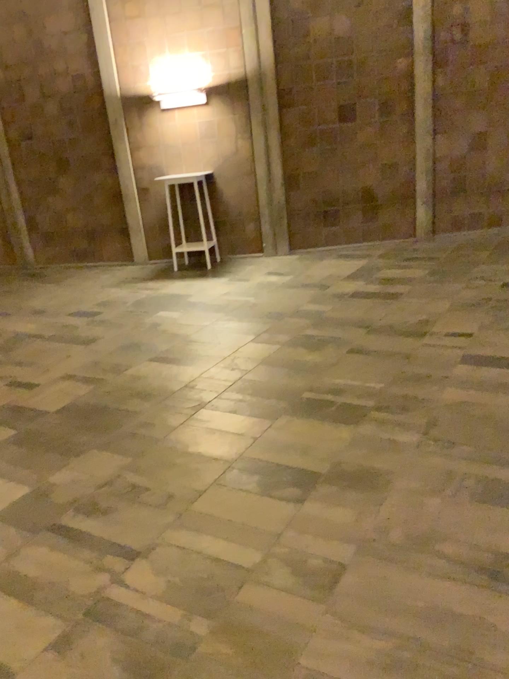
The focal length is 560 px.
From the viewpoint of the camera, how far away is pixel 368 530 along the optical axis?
2.16 meters

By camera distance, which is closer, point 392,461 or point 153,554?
point 153,554

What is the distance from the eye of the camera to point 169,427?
3174 millimetres

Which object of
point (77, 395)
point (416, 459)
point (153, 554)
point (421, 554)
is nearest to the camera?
point (421, 554)

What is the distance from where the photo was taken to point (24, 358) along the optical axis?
4.57 metres

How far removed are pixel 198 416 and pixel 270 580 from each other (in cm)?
140

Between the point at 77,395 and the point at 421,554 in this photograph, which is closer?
the point at 421,554

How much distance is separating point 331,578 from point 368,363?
1.96 meters

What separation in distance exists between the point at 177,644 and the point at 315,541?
64 cm

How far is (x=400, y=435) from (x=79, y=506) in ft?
5.12

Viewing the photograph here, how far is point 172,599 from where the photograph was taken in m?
1.93

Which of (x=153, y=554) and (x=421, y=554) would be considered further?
(x=153, y=554)

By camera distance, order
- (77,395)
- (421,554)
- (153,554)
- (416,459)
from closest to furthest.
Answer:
(421,554), (153,554), (416,459), (77,395)

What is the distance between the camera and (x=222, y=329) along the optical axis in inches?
186

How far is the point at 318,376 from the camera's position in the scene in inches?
142

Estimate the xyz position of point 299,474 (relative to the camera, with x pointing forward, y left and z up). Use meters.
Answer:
(2.59, -0.21, -0.65)

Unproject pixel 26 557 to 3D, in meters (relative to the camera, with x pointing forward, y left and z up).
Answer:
(2.22, 0.89, -0.89)

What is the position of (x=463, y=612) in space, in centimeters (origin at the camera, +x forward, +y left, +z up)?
(174, -65, -87)

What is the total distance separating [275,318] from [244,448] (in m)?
2.11

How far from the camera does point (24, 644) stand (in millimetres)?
1816

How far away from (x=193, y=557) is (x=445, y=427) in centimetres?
143

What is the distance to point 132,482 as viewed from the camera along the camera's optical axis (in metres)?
2.66

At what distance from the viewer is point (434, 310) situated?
15.2 ft
